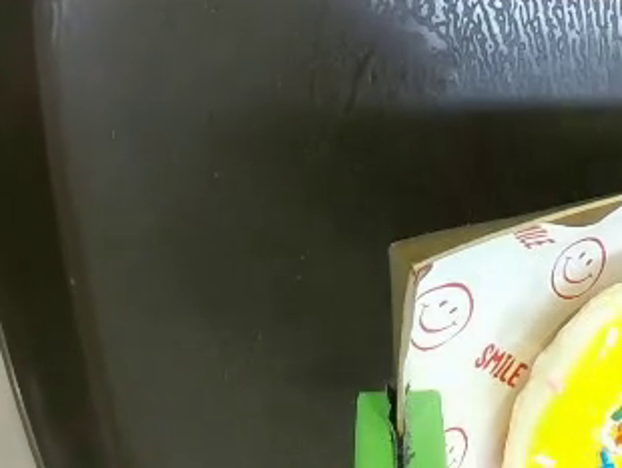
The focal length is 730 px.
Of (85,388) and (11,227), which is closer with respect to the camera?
(11,227)

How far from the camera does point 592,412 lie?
15.3 cm

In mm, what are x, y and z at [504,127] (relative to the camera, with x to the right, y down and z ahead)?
(59, -33, 218)

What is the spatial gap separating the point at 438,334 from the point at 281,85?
9.8cm

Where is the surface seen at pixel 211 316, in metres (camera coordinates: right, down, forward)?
(-0.034, 0.028, 0.244)

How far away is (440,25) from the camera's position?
20.7cm

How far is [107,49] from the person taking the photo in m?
0.213

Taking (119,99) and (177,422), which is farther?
(177,422)

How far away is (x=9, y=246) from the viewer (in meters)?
0.224

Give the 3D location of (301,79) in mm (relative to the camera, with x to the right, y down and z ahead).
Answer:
(-3, -46, 215)

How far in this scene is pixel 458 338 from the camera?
15.5 cm

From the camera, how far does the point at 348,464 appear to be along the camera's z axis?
0.871ft

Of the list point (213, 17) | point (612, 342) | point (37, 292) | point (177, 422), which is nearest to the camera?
point (612, 342)

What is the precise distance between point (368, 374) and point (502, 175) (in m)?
0.083

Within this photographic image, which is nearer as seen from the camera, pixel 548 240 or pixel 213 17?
pixel 548 240

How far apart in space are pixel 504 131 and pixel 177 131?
10.1 cm

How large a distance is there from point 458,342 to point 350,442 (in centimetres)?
12.0

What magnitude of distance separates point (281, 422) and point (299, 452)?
0.050ft

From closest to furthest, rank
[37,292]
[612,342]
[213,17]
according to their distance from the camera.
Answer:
[612,342] < [213,17] < [37,292]

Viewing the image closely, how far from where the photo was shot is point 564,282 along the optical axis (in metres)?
0.160

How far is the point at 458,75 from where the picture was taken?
8.37 inches

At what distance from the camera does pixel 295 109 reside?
0.717 feet

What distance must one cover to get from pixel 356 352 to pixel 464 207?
62 millimetres
